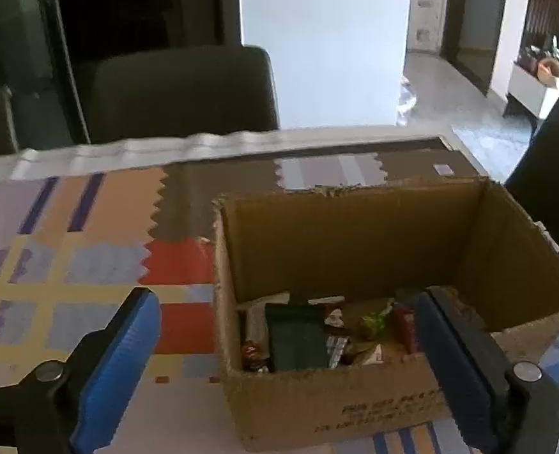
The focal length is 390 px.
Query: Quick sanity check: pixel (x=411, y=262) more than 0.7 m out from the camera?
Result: No
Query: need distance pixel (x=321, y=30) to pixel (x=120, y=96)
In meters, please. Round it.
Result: Close to 0.82 m.
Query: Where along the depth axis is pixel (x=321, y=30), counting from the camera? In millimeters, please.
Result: Around 1237 mm.
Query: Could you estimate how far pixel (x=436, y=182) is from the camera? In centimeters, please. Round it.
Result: Maybe 30 cm.
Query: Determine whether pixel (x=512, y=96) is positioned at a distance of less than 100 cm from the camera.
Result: No
